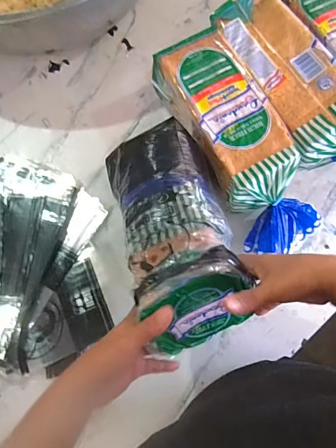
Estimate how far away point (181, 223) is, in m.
0.442
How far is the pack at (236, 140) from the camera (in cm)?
58.9
